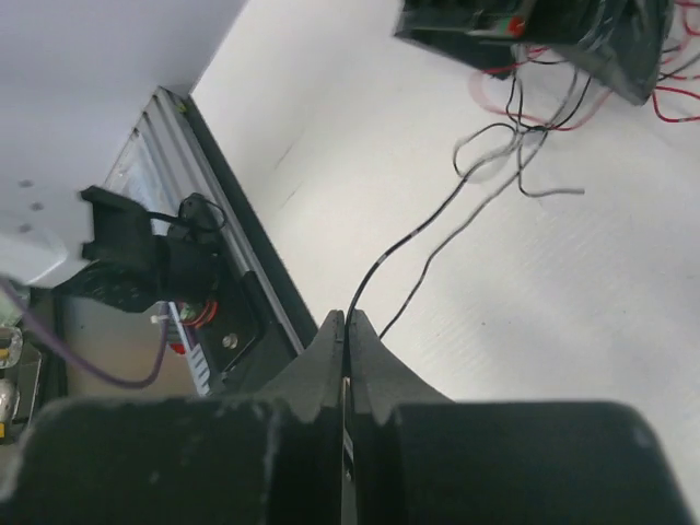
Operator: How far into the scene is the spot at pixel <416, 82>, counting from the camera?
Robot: About 12.8 inches from the camera.
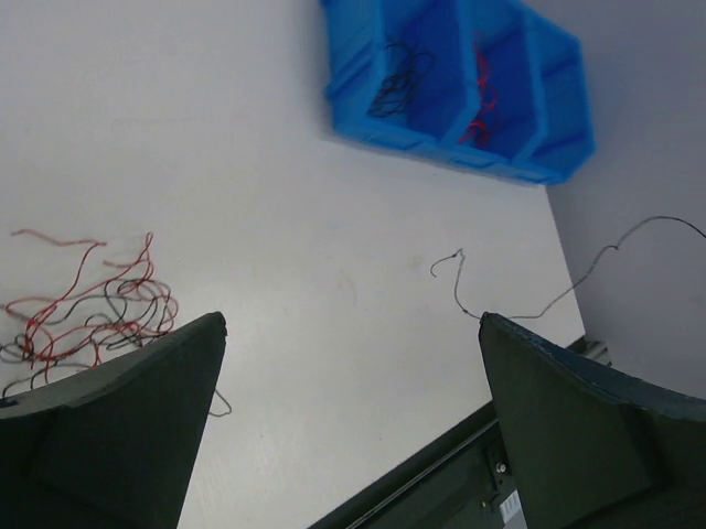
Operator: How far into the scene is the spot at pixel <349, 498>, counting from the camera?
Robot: About 19.0 inches from the camera.
